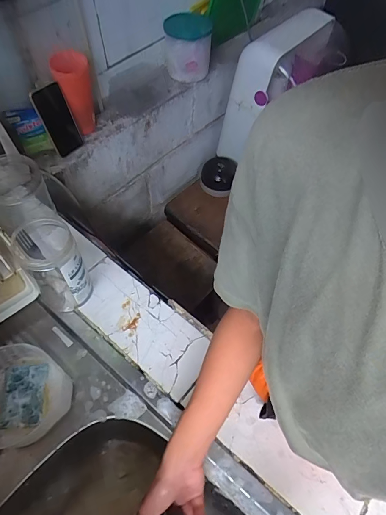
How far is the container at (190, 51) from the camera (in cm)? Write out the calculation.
Opposite edges: (187, 12), (187, 82)
True span ≈ 21.8 cm
Span in the image = 82 - 12 = 70 px
Focal length ≈ 340 px
Depth = focal length · true span / span in the image = 340 · 21.8 / 70 = 105.9 cm
